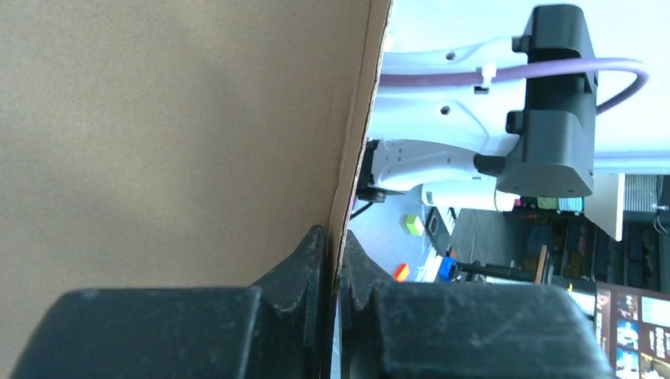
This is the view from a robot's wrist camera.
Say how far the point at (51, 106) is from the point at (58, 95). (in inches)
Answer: 0.2in
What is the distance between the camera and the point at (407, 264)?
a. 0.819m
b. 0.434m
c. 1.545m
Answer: a
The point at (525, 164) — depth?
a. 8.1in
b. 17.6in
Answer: a
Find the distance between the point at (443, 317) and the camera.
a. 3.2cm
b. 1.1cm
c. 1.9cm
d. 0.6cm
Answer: a
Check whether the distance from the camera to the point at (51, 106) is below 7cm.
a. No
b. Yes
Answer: a
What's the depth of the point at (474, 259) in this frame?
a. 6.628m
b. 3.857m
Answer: b
